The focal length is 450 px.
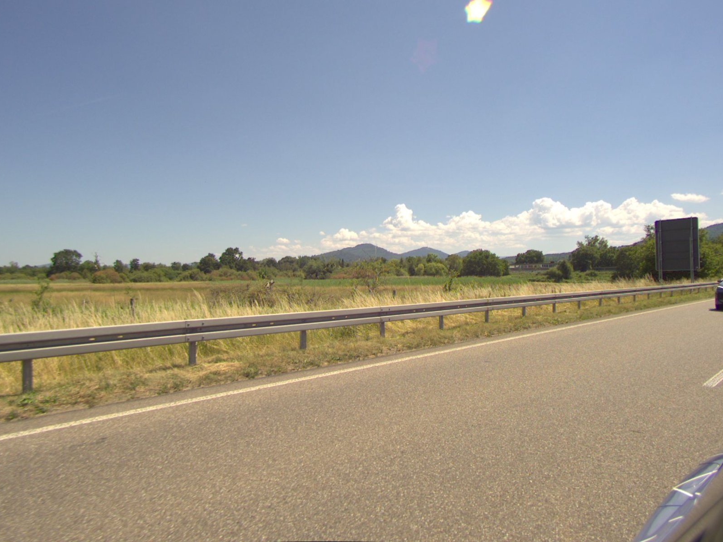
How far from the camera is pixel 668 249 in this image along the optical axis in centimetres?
3378

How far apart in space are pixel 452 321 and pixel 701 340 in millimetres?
5533

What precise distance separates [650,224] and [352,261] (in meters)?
38.1

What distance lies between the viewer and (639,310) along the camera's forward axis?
16.7 metres

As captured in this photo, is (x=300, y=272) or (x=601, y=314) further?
(x=300, y=272)

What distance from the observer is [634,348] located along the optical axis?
28.5 ft

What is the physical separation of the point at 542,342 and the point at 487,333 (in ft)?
4.22

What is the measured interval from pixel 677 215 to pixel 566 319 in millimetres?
26574

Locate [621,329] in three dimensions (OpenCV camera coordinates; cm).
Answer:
(624, 136, 1139)

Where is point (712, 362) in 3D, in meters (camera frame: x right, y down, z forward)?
(5.48, 1.38, 7.49)

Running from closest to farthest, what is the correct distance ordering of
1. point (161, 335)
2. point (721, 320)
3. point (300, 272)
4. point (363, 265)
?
point (161, 335) → point (721, 320) → point (363, 265) → point (300, 272)

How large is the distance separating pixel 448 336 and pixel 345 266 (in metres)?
15.8

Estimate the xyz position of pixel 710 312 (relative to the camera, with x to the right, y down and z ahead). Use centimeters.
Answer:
(1159, 134, 1593)

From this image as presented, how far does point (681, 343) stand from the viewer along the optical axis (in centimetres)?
938

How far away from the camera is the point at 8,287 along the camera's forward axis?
66.0 m

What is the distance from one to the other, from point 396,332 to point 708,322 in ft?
30.4

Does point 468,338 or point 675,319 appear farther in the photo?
point 675,319

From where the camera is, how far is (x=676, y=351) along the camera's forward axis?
841 centimetres

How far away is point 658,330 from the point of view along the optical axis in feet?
36.8

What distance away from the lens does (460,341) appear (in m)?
9.22

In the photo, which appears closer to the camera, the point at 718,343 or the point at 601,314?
the point at 718,343

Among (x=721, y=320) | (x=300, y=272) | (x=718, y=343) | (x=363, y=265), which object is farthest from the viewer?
(x=300, y=272)

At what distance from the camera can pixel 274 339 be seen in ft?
30.4
